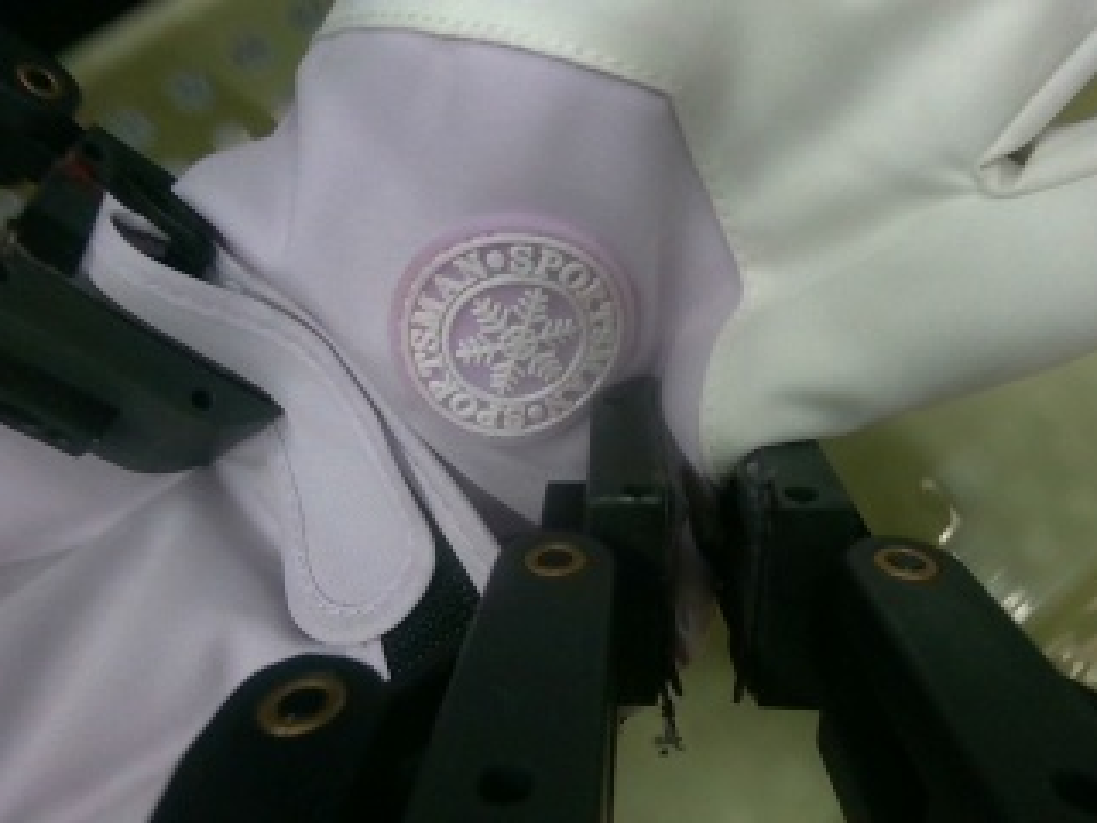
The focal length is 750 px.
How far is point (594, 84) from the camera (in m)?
0.079
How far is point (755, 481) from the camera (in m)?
0.084
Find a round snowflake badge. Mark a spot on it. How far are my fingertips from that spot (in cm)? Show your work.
Where the fingertips would meet: pixel (671, 454), depth ~ 11.2 cm
Round snowflake badge: pixel (515, 313), depth ~ 8.8 cm
Ahead = object depth - fingertip depth = 8.8 - 11.2 = -2.4 cm
Right of the fingertips ~ -2.0 cm
Down from the fingertips ~ -1.8 cm
Total distance = sqrt(ahead**2 + right**2 + down**2) = sqrt((-2.4)**2 + (-2.0)**2 + (-1.8)**2) = 3.6 cm
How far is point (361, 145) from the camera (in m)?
0.083
